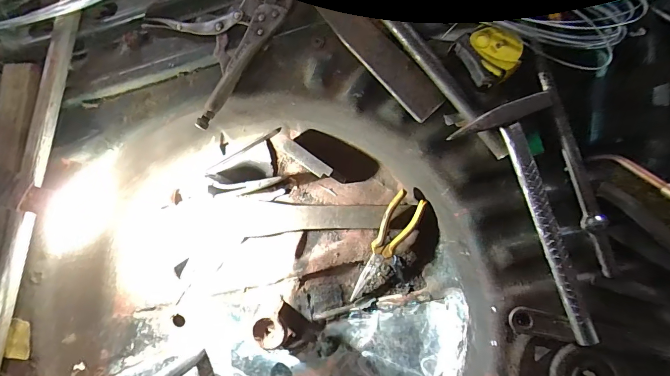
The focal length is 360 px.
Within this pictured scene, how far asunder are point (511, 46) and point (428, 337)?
42.8 cm

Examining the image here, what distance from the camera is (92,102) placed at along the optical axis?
0.515 meters

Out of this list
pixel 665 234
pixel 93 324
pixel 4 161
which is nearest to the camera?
pixel 665 234

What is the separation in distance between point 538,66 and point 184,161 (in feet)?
1.763

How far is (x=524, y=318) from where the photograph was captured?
1.372ft

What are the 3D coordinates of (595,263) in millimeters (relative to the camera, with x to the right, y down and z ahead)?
(304, 88, 422)

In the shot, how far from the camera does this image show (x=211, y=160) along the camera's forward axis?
61.9cm

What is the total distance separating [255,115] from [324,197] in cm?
17.1

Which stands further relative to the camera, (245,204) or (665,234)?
(245,204)

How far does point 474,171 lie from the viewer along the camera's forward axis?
1.446 ft

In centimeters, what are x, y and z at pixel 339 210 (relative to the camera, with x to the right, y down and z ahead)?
(0.8, 3.6, 58.6)

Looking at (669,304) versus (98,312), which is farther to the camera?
(98,312)

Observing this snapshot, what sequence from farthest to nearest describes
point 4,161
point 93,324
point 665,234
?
point 93,324, point 4,161, point 665,234

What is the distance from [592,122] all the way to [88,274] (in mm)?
746

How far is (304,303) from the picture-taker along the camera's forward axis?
1.897 feet

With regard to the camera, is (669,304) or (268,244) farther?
(268,244)

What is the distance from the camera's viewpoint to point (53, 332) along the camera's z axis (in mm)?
526

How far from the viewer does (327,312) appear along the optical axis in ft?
1.908

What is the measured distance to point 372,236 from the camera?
1.948ft

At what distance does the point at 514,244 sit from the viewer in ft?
1.426

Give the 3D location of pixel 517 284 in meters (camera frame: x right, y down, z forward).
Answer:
(0.218, 0.116, 0.434)

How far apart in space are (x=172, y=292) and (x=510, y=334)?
0.541 m

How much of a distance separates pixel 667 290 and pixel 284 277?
0.485 metres
